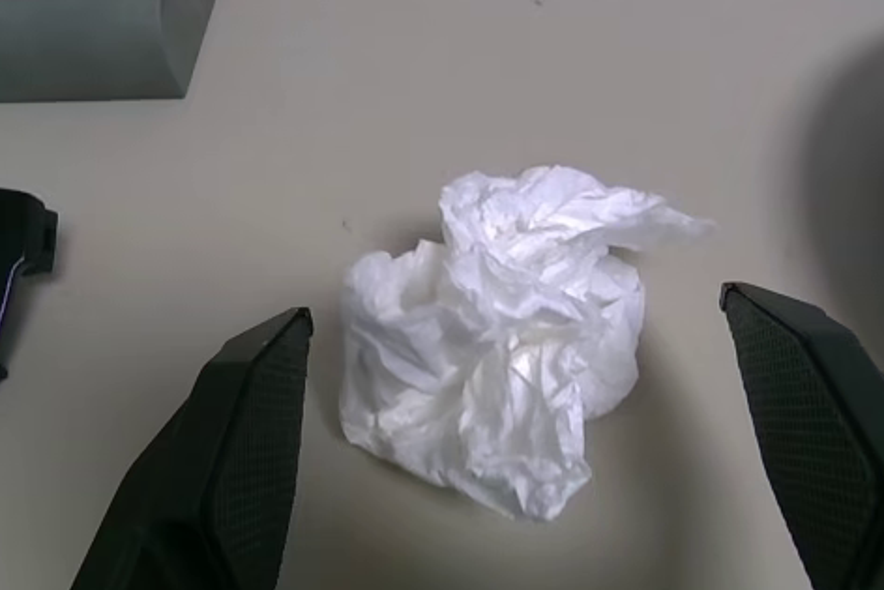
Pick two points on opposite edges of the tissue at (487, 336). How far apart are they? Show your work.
Real size ≈ 6.2 cm
Edges: (421, 476), (567, 168)
Apparent size = sqrt((567 - 421)^2 + (476 - 168)^2) = 341 px
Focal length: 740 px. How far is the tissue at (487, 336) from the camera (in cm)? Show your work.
Distance = focal length * real size / apparent size = 740 * 6.2 / 341 = 13.5 cm
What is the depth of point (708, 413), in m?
0.136
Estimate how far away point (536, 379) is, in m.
0.123
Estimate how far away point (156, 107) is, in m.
0.189
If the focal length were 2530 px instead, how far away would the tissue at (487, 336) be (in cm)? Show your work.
Distance = focal length * real size / apparent size = 2530 * 6.2 / 341 = 46.0 cm
